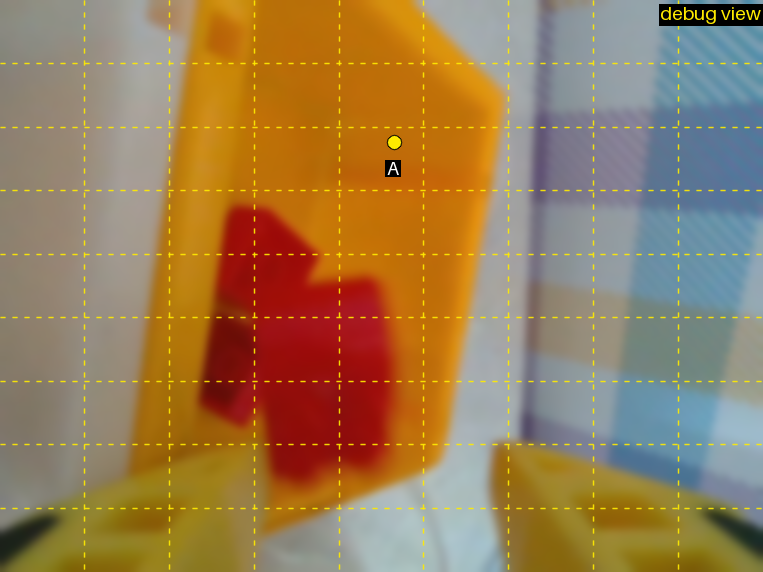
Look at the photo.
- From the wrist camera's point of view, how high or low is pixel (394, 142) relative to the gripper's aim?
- In the wrist view, the vertical jog that puts the tool tip in line with pixel (394, 142) is 44 millimeters up.
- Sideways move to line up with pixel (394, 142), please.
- The lateral move that lines the hand up with pixel (394, 142) is 7 millimeters right.
